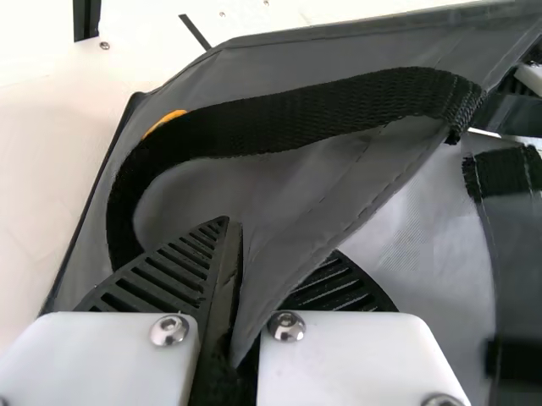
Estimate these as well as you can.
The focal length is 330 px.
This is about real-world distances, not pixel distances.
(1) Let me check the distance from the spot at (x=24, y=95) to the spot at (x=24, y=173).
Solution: Somewhere around 4.4 inches.
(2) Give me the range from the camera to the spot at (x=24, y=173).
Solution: About 15.7 inches.
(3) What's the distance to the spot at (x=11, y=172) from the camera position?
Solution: It's 15.4 inches away.
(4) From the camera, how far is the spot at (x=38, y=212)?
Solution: Approximately 15.4 inches.
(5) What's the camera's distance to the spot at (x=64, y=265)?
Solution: 15.3 inches.
